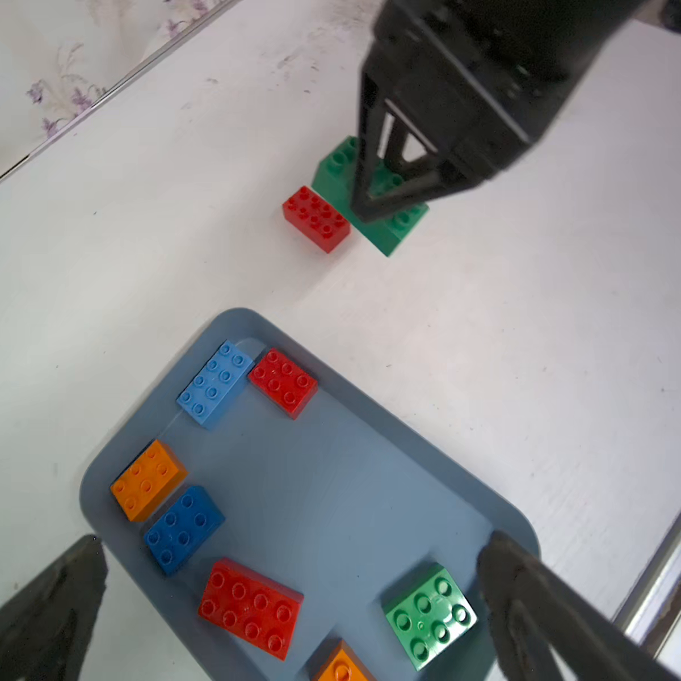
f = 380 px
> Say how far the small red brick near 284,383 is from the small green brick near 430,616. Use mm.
174 mm
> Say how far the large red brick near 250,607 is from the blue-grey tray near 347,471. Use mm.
108 mm
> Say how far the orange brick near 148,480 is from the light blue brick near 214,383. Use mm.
84 mm
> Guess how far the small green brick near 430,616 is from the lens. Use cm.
23.7 cm
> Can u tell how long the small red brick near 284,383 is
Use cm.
5.3 cm
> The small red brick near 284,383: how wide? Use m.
0.033 m
